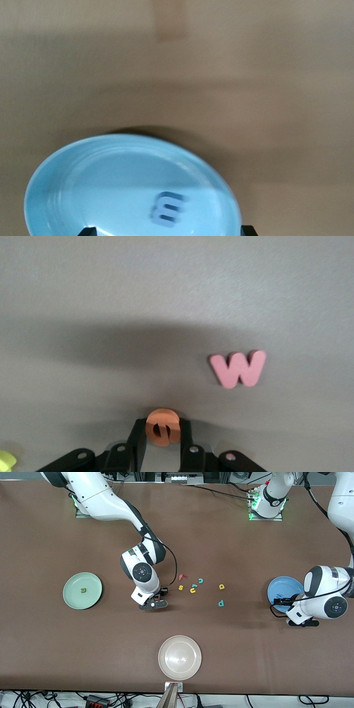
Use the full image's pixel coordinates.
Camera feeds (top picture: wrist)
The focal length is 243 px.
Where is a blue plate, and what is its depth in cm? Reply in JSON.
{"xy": [96, 187], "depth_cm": 22.8}
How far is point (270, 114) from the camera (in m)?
0.199
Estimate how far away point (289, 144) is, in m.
0.209
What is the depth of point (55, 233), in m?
0.242
